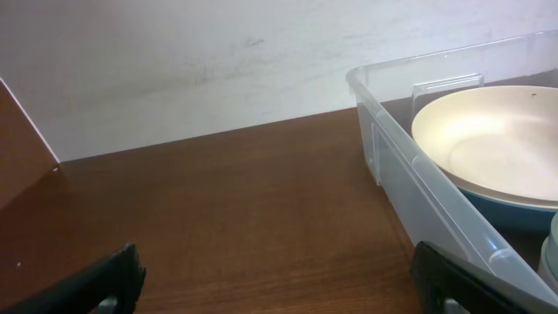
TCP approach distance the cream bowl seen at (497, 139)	0.259 m
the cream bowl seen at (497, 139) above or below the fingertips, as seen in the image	above
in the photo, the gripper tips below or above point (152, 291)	above
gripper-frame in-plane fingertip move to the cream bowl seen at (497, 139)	right by 0.275 m and down by 0.063 m
